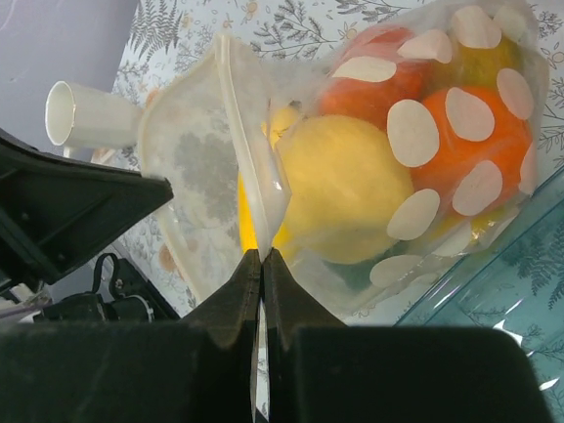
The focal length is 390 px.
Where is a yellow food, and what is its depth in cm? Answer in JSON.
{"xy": [348, 181], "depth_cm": 17.3}
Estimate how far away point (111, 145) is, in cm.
54.2
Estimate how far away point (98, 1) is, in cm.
57.4
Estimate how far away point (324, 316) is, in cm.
8.3
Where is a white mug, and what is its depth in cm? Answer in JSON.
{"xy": [85, 117], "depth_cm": 48.2}
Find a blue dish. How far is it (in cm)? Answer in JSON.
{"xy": [517, 288], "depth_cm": 28.9}
